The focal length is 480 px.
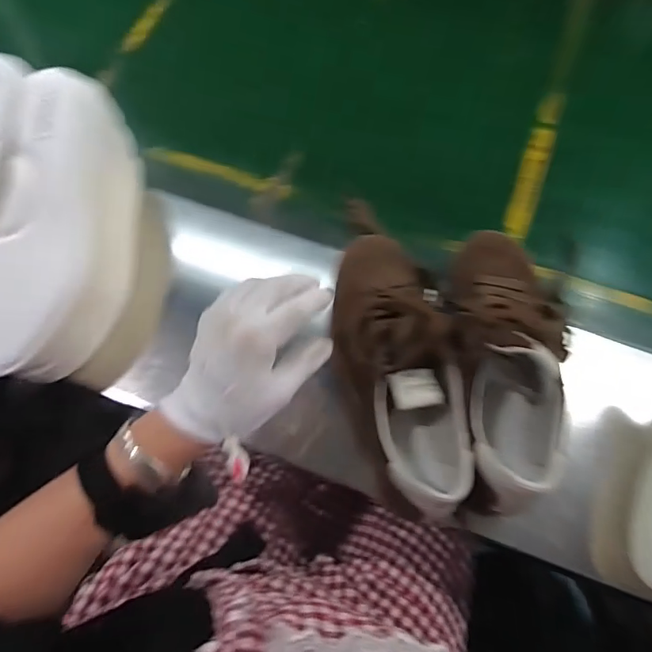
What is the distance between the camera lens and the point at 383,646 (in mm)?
249

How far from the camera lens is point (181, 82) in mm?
806

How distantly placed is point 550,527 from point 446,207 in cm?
50.5

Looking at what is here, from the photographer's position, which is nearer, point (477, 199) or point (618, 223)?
point (618, 223)

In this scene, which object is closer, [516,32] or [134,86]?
[516,32]

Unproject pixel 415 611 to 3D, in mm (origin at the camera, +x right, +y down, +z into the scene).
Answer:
(87, 277, 470)

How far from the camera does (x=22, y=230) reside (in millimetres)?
433

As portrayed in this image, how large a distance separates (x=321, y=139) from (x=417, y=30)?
22.5 cm

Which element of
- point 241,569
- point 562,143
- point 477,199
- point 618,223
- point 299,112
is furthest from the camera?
point 299,112

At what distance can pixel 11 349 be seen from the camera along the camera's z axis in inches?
16.48

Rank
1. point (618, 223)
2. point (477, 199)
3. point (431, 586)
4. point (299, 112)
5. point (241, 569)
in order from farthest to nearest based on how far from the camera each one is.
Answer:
1. point (299, 112)
2. point (477, 199)
3. point (618, 223)
4. point (431, 586)
5. point (241, 569)

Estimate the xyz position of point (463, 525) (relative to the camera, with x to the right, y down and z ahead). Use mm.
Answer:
(126, 183, 444)

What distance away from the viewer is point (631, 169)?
0.583m

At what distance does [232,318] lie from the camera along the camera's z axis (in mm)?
314

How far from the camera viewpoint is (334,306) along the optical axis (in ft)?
1.589

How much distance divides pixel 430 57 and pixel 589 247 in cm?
39.4

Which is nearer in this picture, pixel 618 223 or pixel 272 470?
pixel 272 470

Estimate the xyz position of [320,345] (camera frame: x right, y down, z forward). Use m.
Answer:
(-0.004, 0.013, 0.344)

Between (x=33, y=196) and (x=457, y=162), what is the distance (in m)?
0.593

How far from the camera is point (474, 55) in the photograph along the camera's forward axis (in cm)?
73.3

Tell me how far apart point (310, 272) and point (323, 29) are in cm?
46.9

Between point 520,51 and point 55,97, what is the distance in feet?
2.013
